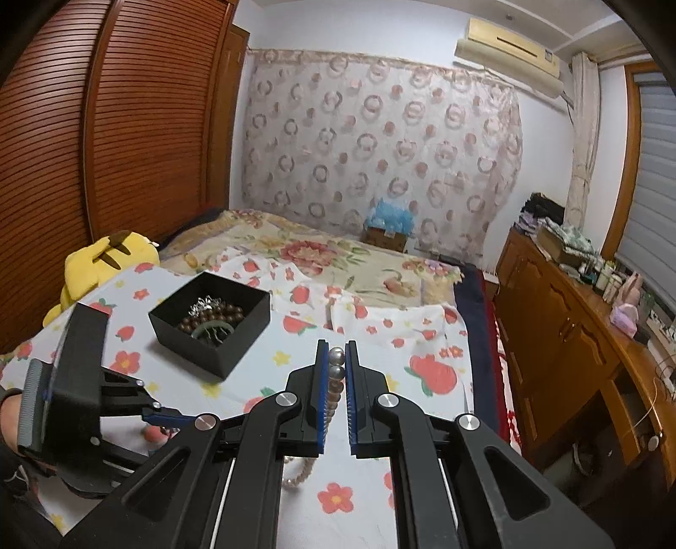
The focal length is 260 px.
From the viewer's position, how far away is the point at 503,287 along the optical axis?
69.72 inches

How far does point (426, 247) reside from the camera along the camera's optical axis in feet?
6.718

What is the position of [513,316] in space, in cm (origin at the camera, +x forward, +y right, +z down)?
(148.7, 122.2, 21.8)

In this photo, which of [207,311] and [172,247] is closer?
[207,311]

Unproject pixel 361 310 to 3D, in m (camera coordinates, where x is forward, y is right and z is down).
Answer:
(0.871, 0.083, 0.085)

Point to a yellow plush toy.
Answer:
(105, 262)

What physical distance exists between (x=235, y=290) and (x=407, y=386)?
283 millimetres

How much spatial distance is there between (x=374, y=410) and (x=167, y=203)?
52.36 inches

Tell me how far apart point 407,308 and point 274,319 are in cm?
61.3

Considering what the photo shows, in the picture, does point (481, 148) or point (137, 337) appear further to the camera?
point (481, 148)

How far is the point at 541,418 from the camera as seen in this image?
86.6cm

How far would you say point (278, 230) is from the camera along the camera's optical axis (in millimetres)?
1404

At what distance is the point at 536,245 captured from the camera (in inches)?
53.79

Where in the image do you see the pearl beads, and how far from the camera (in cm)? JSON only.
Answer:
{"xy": [335, 372], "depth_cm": 10.4}

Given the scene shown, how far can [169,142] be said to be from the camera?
88.1 centimetres

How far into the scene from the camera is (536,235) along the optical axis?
1.390m

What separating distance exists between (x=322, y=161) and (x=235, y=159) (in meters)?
0.853

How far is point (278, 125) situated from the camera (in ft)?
6.135

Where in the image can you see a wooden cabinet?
[570, 320]

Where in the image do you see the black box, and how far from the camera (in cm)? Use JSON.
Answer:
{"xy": [220, 325], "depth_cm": 33.8}

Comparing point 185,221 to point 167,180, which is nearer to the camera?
point 167,180
